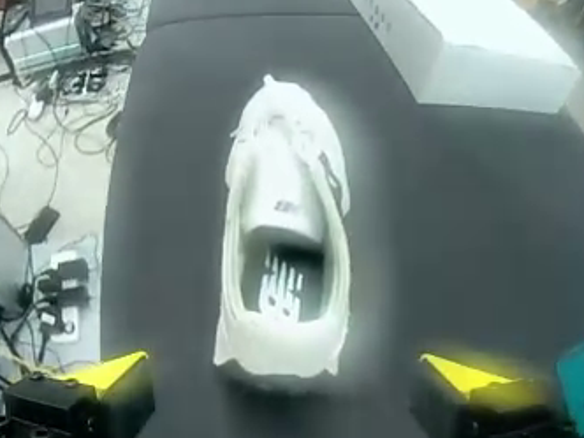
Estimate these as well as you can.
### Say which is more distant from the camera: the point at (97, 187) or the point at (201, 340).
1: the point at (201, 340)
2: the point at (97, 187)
2: the point at (97, 187)

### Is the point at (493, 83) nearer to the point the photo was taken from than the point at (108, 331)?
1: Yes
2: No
2: No

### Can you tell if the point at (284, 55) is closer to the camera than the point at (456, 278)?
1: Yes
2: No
2: No

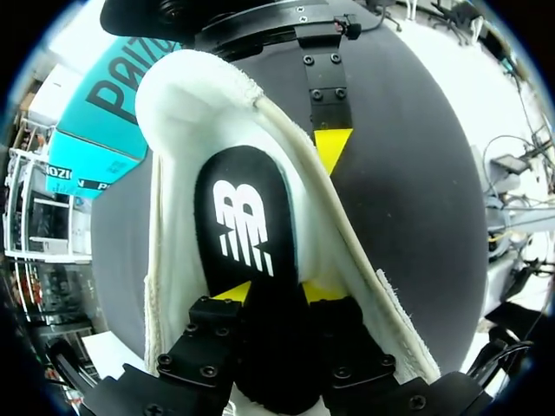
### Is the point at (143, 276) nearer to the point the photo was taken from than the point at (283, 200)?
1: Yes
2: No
2: No

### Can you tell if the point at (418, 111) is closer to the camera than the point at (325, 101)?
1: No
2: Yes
1: No

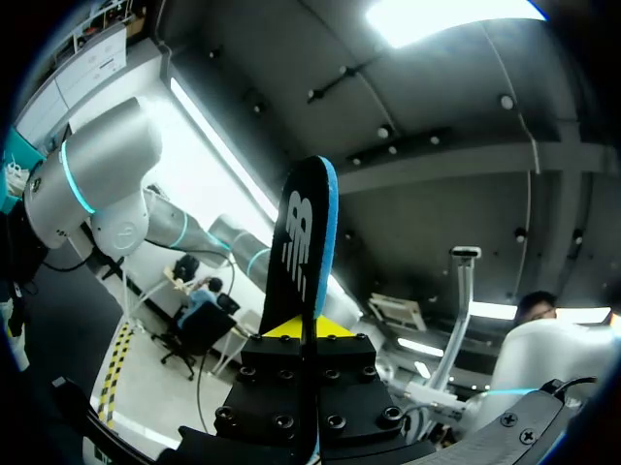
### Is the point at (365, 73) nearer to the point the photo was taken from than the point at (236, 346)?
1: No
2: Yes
2: Yes

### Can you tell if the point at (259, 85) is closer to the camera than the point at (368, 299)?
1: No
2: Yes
2: Yes

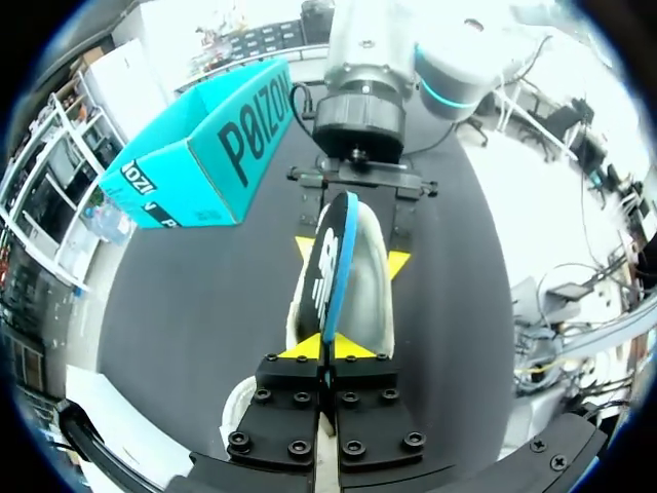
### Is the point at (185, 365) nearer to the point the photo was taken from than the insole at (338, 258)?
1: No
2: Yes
1: No

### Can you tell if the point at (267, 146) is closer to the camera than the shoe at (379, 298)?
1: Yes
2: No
2: No

